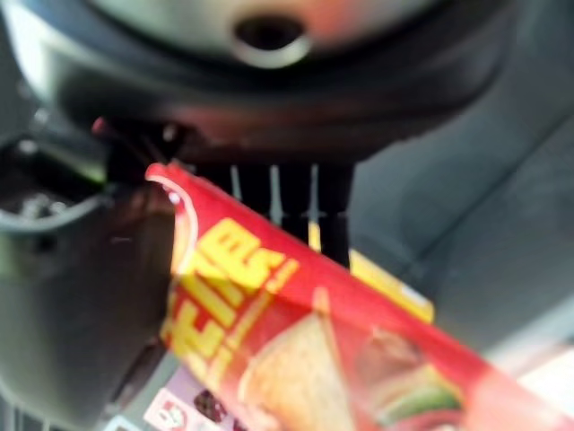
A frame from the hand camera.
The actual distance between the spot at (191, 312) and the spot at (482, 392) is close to 3.0 inches.
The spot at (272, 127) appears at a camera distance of 2.4 inches.
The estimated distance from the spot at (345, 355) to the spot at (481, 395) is 1.3 inches.
